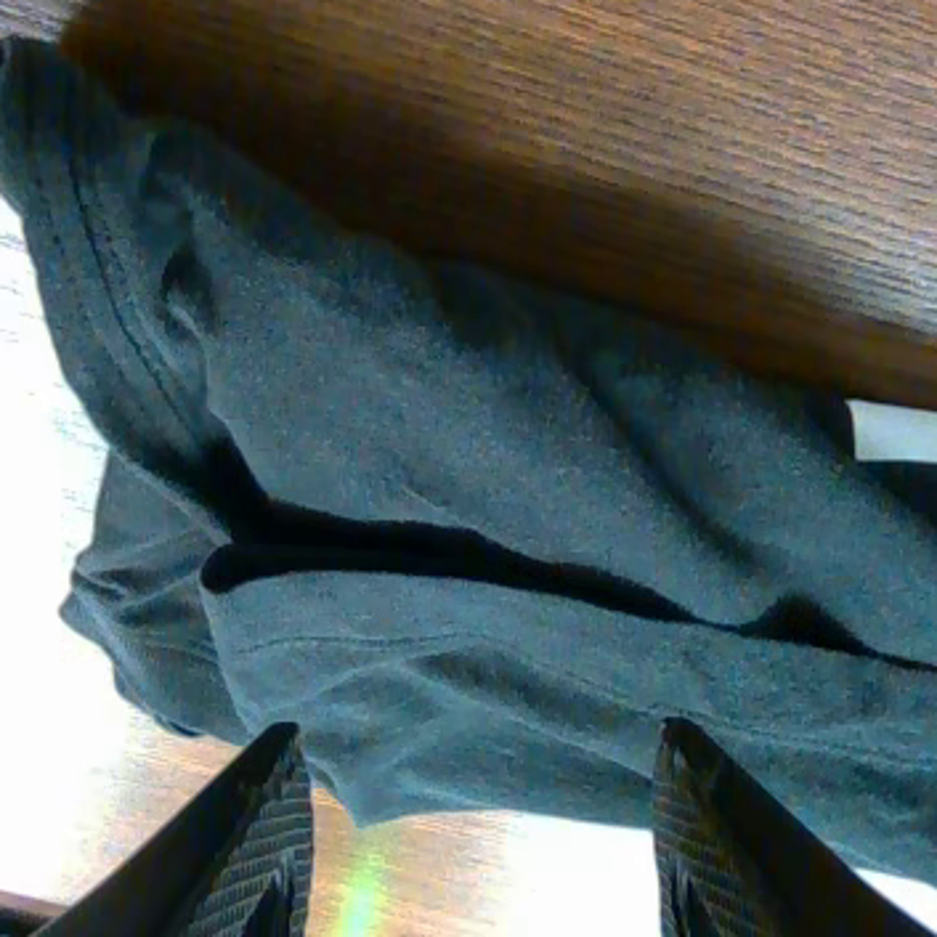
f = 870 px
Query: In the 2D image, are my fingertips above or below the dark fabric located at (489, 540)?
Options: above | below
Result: below
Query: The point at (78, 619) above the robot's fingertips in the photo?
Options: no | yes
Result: yes
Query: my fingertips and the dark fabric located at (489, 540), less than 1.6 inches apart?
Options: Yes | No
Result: No
